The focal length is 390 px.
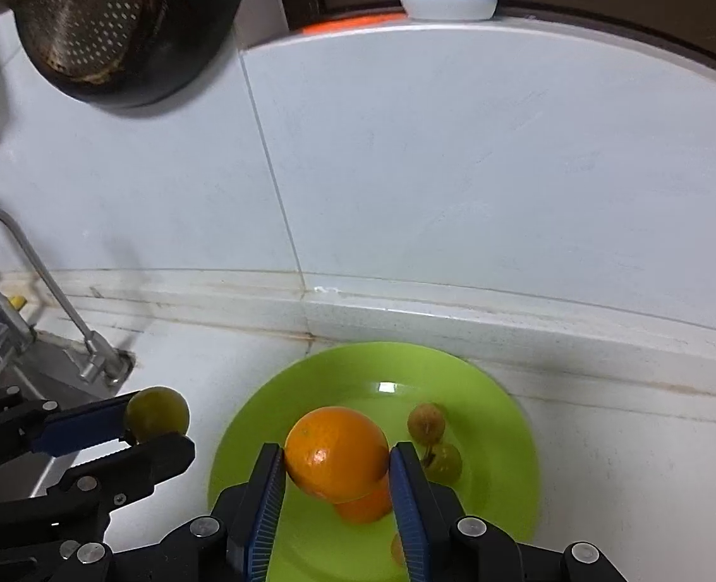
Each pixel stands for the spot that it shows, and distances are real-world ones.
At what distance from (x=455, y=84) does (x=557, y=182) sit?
0.083 meters

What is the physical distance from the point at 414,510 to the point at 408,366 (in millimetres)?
216

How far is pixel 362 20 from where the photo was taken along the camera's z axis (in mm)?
210

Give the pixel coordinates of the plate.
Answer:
(254,452)

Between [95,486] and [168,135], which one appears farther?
[168,135]

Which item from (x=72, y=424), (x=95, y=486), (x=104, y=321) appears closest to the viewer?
(x=95, y=486)

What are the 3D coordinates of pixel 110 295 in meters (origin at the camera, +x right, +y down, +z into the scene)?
(-0.309, -0.005, 0.420)

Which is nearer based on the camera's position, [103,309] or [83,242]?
[83,242]

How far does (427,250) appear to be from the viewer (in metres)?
0.277

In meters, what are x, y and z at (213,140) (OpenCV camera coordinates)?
(-0.104, -0.115, 0.261)

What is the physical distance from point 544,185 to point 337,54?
0.145 meters

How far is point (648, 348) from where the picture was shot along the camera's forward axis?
0.797ft

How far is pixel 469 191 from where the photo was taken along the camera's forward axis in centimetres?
23.7

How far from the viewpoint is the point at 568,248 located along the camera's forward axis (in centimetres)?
23.7

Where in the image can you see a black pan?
(129, 9)

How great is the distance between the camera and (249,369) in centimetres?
33.6

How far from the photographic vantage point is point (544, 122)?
0.192m

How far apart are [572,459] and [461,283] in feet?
0.509

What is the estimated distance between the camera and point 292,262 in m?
0.323
